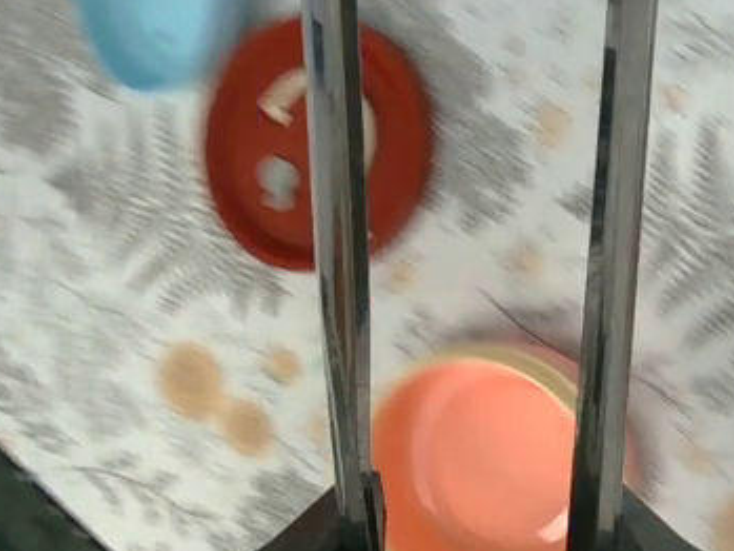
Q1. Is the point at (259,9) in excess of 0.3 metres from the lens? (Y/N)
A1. Y

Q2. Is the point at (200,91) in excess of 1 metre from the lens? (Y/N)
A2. N

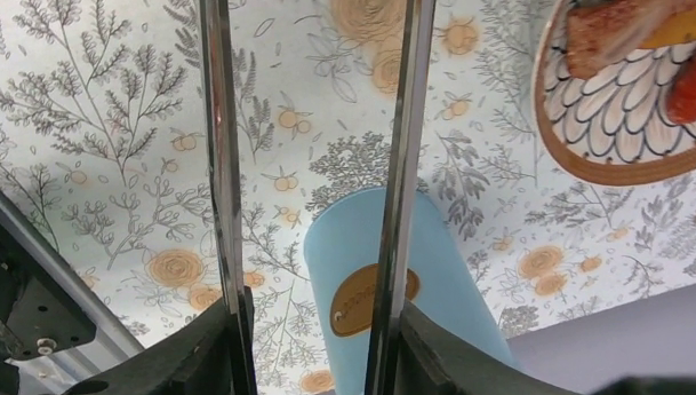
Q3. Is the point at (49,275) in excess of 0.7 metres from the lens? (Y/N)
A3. N

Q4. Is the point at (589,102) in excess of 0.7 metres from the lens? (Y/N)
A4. N

